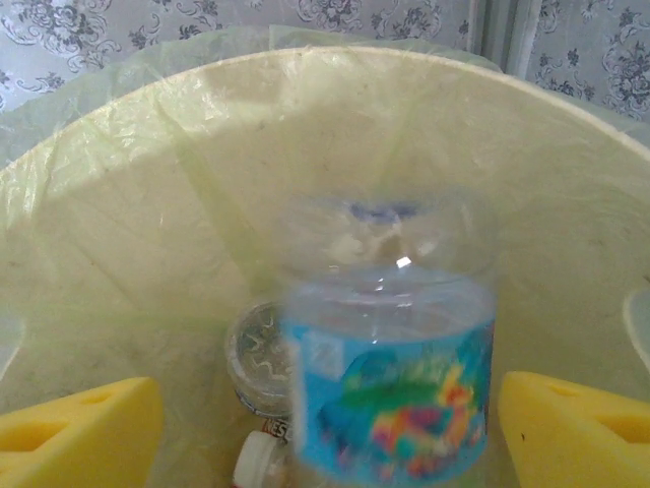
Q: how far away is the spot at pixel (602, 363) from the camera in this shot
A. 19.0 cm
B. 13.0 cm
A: B.
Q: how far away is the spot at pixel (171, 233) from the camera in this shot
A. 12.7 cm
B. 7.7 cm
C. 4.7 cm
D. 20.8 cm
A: D.
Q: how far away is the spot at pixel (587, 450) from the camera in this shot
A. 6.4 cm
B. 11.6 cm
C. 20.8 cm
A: A.
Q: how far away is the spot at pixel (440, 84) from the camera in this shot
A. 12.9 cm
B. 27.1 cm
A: A.
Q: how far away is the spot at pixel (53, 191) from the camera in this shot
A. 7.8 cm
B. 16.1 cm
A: B.
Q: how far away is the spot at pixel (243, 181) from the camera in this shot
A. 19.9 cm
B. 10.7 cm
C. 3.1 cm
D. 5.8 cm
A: A.
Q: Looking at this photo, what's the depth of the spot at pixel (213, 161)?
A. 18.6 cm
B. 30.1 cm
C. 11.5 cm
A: A.
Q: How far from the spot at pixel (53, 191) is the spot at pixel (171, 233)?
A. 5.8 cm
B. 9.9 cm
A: A.
